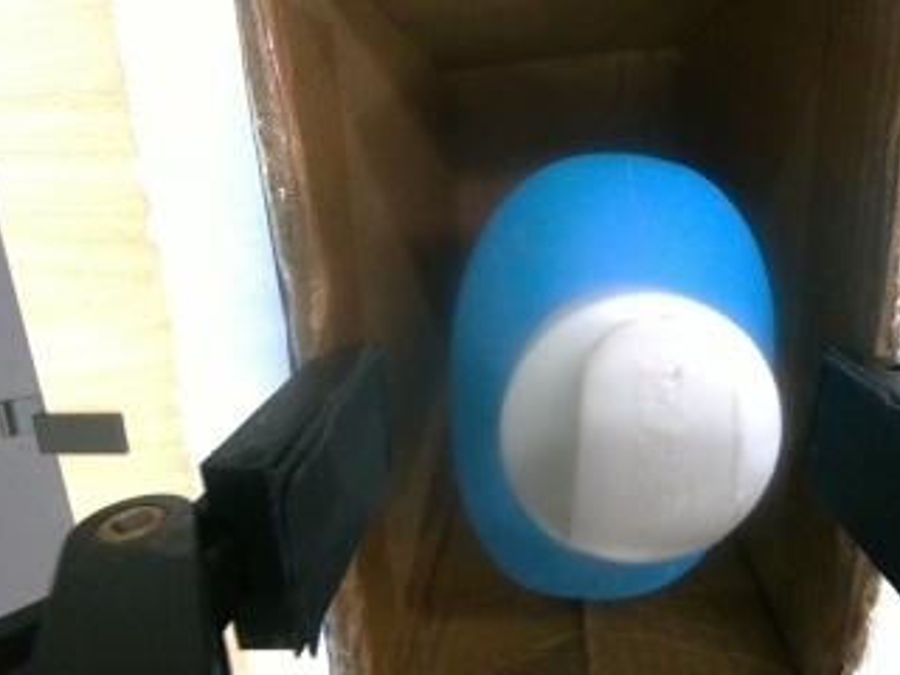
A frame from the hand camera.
To grasp the white cap, the gripper must open about 3.3 cm.
Between the white cap and the box, the one lying at greater depth is the box.
